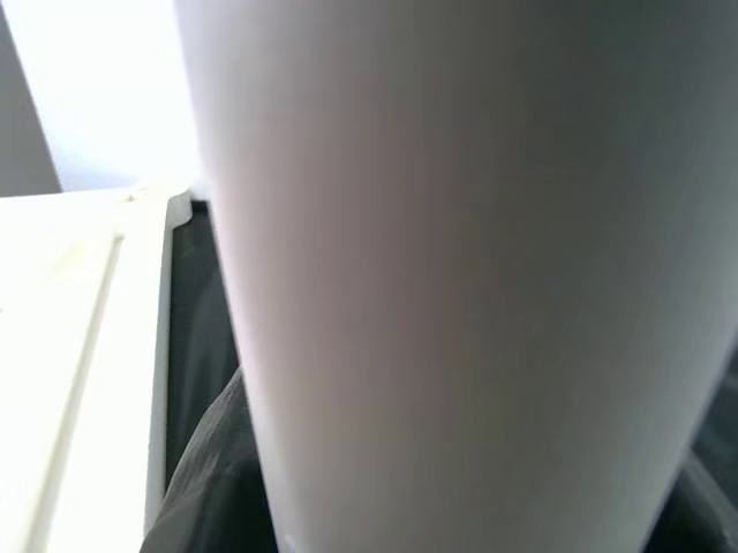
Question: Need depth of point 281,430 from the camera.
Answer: roughly 0.061 m

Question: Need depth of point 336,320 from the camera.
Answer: roughly 0.051 m

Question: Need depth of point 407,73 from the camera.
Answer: roughly 0.041 m

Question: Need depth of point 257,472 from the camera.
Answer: roughly 0.061 m

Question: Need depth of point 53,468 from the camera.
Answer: roughly 0.195 m

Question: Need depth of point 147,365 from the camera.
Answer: roughly 0.257 m

